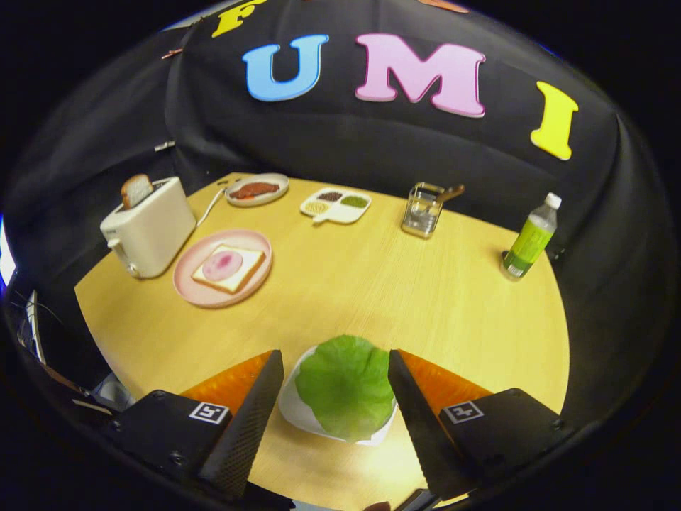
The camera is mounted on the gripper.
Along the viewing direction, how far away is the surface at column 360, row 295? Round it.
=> Roughly 14in.
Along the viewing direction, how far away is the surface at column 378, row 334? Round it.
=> Roughly 12in.
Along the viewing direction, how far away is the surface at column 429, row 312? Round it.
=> Roughly 13in.
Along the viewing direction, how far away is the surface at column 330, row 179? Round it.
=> Roughly 29in.
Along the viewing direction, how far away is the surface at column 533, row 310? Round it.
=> Roughly 12in.
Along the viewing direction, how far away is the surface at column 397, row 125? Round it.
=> Roughly 20in.
